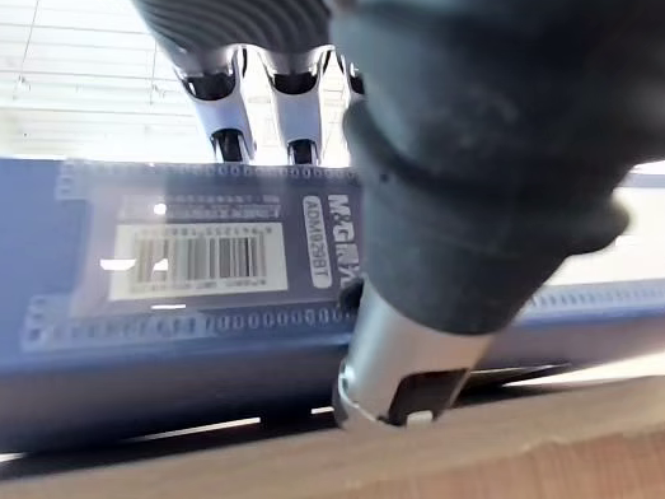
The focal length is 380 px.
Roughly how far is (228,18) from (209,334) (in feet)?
0.222

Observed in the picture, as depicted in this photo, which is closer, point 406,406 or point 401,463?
point 406,406

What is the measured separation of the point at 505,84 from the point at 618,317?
0.104 m

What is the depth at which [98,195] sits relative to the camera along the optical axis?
10.2 cm

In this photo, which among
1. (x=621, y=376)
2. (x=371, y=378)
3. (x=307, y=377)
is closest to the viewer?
(x=371, y=378)

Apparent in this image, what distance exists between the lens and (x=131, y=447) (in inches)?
4.54

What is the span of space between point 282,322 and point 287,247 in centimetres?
2.0

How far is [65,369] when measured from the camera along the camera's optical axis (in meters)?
0.085

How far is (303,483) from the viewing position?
107 millimetres

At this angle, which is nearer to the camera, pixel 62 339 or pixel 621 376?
pixel 62 339

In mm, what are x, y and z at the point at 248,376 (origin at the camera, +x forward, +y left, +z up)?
(98, 21, -32)

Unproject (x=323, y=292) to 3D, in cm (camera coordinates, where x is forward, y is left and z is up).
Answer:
(9.9, 0.2, -1.1)

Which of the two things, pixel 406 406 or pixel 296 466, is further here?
pixel 296 466

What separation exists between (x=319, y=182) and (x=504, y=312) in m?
0.067

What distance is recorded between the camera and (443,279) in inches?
2.36

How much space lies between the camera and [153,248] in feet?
0.325

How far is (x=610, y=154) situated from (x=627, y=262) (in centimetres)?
9.6

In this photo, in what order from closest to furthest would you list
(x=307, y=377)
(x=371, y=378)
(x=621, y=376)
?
(x=371, y=378), (x=307, y=377), (x=621, y=376)

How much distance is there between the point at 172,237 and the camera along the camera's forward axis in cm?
10.1

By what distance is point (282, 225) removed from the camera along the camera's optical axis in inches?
4.20

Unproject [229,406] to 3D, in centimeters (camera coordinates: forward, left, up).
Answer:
(11.2, 2.9, -4.5)

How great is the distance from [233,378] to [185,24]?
0.261 feet

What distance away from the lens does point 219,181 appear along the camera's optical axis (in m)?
0.110
